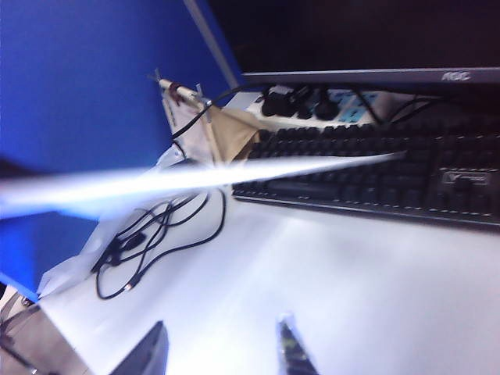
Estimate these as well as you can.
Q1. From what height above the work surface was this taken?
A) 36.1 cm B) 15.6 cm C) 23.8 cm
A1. A

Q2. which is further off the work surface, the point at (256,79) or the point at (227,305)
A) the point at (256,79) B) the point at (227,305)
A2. A

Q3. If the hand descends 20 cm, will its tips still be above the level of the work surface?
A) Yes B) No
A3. A

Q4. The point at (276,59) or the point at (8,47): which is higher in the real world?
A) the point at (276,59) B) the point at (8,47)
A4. B

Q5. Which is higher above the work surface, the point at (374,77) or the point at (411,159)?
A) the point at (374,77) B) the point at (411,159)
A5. A

